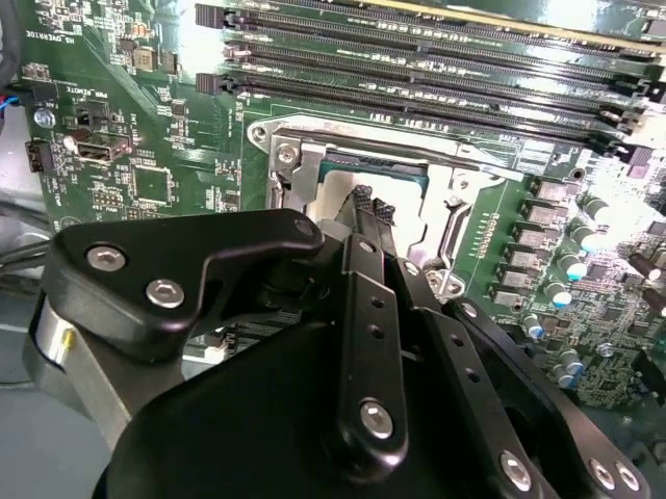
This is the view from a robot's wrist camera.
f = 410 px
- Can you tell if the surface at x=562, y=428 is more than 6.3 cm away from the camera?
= Yes.
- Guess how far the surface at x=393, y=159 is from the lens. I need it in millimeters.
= 158
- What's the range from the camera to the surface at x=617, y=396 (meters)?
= 0.215
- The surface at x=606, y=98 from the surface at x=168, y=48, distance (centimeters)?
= 15.7
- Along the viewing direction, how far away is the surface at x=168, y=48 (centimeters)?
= 14.9
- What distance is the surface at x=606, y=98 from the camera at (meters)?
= 0.143
